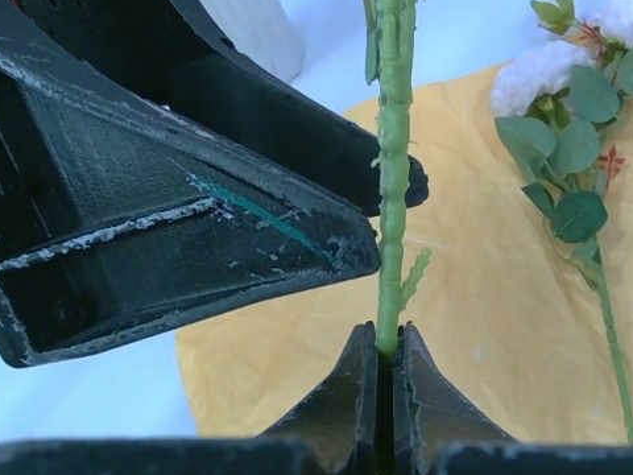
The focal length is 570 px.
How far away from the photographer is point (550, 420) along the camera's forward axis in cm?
30.8

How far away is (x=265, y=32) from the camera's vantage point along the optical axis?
1.670 feet

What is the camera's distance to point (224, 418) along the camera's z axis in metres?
0.38

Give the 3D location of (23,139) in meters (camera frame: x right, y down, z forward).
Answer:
(-0.064, -0.021, 0.136)

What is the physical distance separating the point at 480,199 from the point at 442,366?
12.6 cm

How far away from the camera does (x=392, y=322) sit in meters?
0.12

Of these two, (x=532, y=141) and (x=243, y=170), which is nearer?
(x=243, y=170)

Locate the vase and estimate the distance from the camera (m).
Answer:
(252, 12), 0.492 m

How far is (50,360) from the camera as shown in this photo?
0.14 metres

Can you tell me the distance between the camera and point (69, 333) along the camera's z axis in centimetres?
13.9

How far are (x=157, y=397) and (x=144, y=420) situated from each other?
0.058 feet

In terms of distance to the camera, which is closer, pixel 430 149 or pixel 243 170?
pixel 243 170

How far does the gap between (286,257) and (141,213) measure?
3.4 cm

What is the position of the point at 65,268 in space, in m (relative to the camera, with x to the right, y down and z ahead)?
(-0.058, 0.008, 0.142)

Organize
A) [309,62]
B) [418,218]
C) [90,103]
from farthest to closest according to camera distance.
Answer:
[309,62], [418,218], [90,103]

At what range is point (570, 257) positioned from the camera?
34.9 centimetres

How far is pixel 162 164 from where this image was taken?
126mm

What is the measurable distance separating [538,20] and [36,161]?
0.42 metres
